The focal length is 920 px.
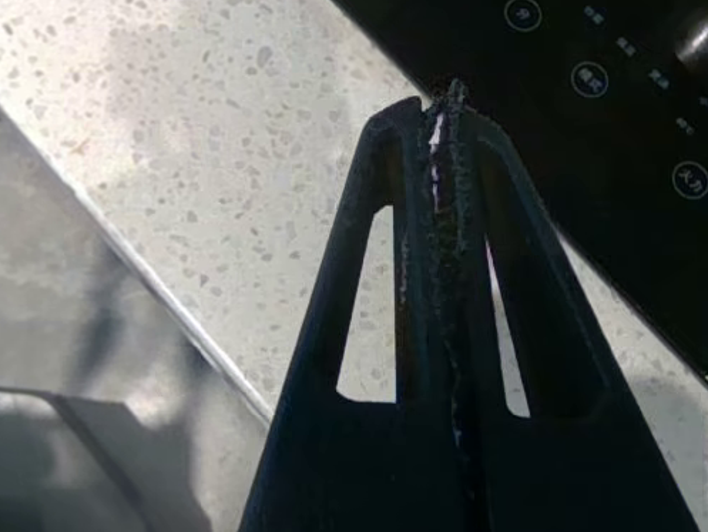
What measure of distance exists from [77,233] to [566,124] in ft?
2.77

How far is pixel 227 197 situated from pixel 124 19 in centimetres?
6.7

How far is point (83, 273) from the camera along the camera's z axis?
40.33 inches

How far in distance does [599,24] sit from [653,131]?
3.9cm

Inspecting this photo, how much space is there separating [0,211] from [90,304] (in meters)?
0.15

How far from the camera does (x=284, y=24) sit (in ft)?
0.93

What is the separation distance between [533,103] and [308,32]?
74 mm

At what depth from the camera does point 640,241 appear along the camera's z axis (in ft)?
0.90

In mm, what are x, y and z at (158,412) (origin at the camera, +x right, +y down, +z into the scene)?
(-209, 155, 1000)

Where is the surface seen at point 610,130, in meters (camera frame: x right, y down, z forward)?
(0.079, -0.042, 0.280)

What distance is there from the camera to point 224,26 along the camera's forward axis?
282 mm

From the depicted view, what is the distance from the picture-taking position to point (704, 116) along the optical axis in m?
0.28

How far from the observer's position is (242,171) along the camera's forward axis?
27.3 centimetres

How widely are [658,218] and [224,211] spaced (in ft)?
0.43

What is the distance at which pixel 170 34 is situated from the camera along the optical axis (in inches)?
11.04

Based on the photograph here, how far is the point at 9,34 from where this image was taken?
27.7 centimetres

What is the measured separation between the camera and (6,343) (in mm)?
1003

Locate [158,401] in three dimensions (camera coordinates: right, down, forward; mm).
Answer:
(-210, 144, 1002)
